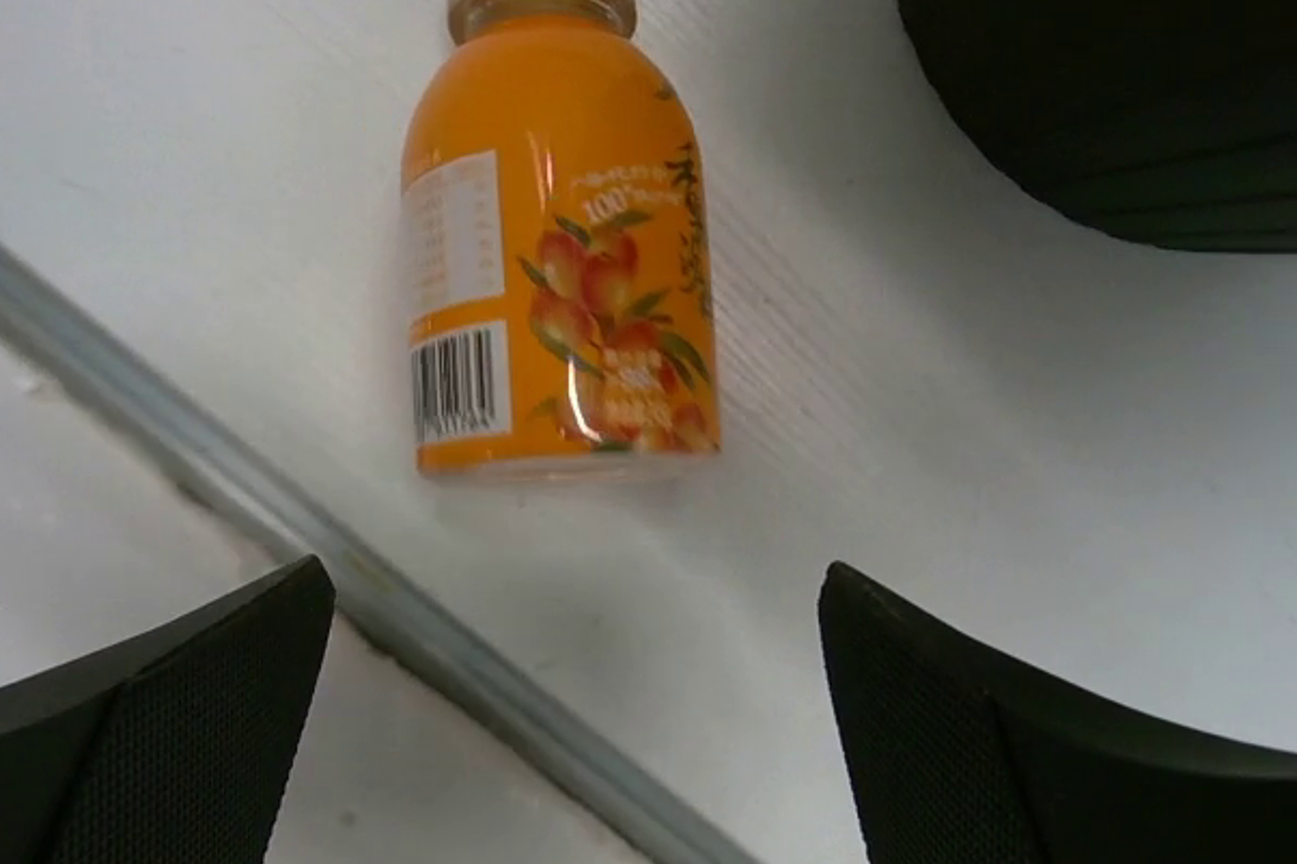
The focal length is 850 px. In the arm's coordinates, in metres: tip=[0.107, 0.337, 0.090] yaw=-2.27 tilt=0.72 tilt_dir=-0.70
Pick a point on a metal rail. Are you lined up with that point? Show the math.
Metal rail: pixel (382, 606)
Going straight down, the gripper lands at: (582, 505)
Offset right in the picture ≈ -0.054 m
Offset up in the picture ≈ -0.029 m
Picture right, in the arm's axes = (cos(yaw), sin(yaw)) = (cos(-2.27), sin(-2.27)) = (-0.644, -0.765)
Picture up, in the arm's axes = (-sin(yaw), cos(yaw)) = (0.765, -0.644)
Move = offset right × picture right + offset up × picture up = -0.054 × (-0.644, -0.765) + (-0.029) × (0.765, -0.644) = (0.013, 0.060) m
Goal = tip + move = (0.107, 0.337) + (0.013, 0.060) = (0.120, 0.397) m
Distance to move = √(0.013² + 0.060²) = 0.061 m
Lined up (within 0.02 m)? 0.061 ≥ 0.02, so no
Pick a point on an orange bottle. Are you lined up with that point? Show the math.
Orange bottle: pixel (561, 240)
Going straight down, the gripper lands at: (582, 505)
Offset right in the picture ≈ -0.003 m
Offset up in the picture ≈ 0.059 m
Picture right, in the arm's axes = (cos(yaw), sin(yaw)) = (cos(-2.27), sin(-2.27)) = (-0.644, -0.765)
Picture up, in the arm's axes = (-sin(yaw), cos(yaw)) = (0.765, -0.644)
Move = offset right × picture right + offset up × picture up = -0.003 × (-0.644, -0.765) + 0.059 × (0.765, -0.644) = (0.047, -0.036) m
Goal = tip + move = (0.107, 0.337) + (0.047, -0.036) = (0.154, 0.301) m
Distance to move = √(0.047² + (-0.036)²) = 0.059 m
Lined up (within 0.02 m)? 0.059 ≥ 0.02, so no
